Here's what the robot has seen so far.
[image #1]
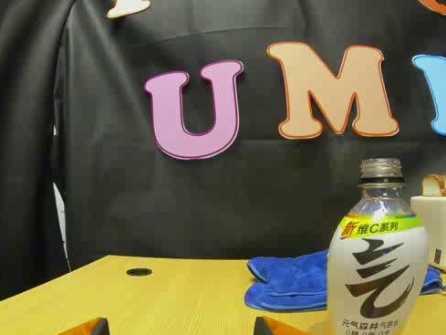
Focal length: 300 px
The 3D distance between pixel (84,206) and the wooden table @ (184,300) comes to 50.3 centimetres.
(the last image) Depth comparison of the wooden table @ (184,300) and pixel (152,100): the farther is pixel (152,100).
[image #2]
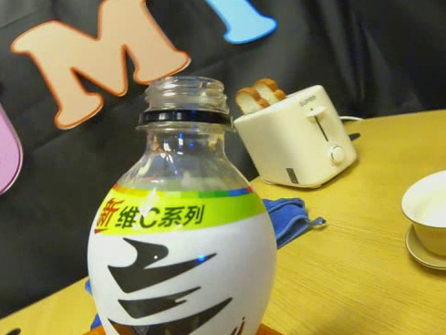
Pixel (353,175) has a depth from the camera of 48.8 centimetres.
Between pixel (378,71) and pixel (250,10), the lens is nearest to pixel (250,10).
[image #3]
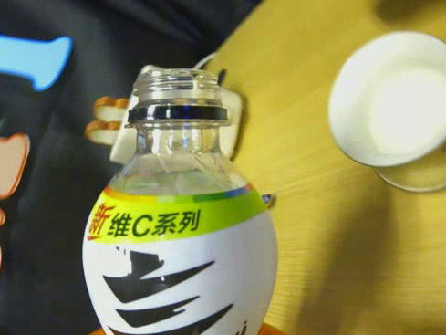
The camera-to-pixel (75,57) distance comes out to 65.8 centimetres.
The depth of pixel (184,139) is 9.4 centimetres.
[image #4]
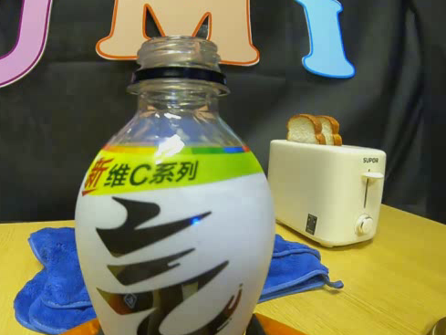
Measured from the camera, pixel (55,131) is 51.5 centimetres away.
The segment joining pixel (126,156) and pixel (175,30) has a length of 59.4 centimetres.
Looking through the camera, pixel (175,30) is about 56.6 centimetres away.
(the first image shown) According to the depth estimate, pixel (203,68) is 86.2 centimetres from the camera.
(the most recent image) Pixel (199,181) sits 7.8 centimetres from the camera.
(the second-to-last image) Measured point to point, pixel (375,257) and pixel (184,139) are 17.8 centimetres apart.
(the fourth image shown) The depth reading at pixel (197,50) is 9.1 centimetres.
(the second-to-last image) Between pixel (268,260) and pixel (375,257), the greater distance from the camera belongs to pixel (375,257).
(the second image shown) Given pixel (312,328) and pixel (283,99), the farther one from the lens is pixel (283,99).
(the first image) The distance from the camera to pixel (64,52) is 85.5 centimetres.
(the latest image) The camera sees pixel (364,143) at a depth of 81.7 centimetres.
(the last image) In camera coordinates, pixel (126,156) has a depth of 8.1 centimetres.
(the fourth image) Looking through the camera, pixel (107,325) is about 8.5 centimetres away.
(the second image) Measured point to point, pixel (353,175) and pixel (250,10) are 65.2 centimetres apart.
